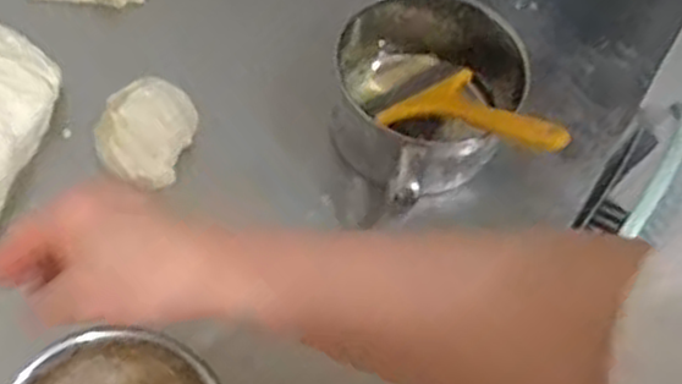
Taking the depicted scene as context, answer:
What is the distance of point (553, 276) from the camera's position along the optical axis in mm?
389

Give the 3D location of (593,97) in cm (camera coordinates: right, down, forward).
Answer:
(19.7, -7.6, 74.8)

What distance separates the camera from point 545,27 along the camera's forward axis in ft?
2.483

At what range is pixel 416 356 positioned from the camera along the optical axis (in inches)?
16.28

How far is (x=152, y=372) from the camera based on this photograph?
55.0 cm

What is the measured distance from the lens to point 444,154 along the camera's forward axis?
2.168 feet

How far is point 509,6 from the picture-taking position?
2.494 feet

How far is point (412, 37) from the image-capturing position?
2.422 ft

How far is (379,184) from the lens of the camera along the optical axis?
0.682 metres

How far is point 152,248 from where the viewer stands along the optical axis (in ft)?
1.469

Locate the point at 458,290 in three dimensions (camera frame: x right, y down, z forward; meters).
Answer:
(0.049, 0.041, 0.399)
